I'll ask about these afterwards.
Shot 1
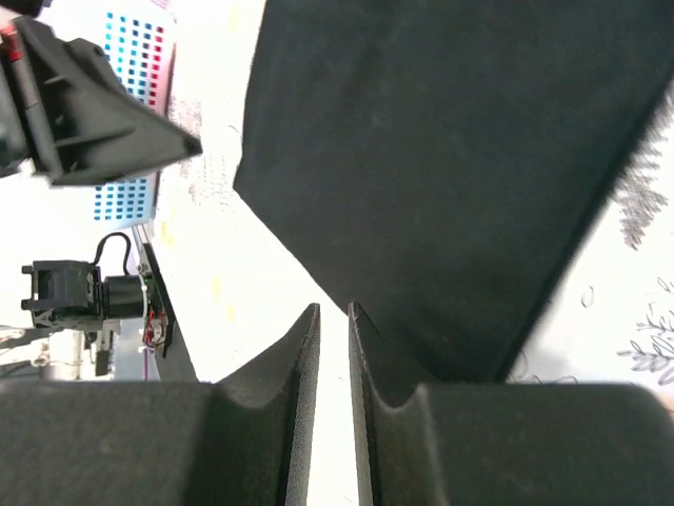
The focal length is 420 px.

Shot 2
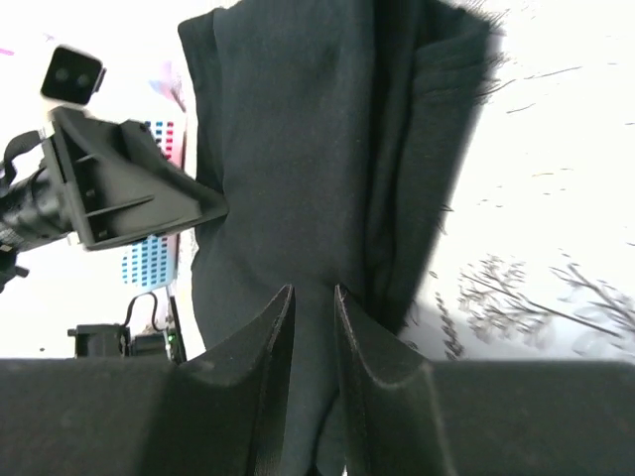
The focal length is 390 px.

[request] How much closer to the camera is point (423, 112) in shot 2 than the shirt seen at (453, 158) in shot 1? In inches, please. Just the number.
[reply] 1.5
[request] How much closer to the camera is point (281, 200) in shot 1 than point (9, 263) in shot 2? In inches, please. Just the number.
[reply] 2.8
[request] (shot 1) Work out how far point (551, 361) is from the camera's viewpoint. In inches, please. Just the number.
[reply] 5.1
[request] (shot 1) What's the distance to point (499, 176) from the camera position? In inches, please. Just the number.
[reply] 5.6
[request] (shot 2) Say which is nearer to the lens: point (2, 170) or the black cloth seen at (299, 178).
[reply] black cloth seen at (299, 178)
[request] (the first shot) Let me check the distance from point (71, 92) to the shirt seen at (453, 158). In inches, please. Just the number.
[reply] 9.6
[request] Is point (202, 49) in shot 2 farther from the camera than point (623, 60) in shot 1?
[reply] Yes.
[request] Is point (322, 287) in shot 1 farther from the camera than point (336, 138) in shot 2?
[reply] Yes.
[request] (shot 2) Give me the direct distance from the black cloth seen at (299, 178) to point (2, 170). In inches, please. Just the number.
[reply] 11.0
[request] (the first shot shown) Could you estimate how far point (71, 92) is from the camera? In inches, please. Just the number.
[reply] 10.1
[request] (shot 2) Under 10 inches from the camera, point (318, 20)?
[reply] Yes.
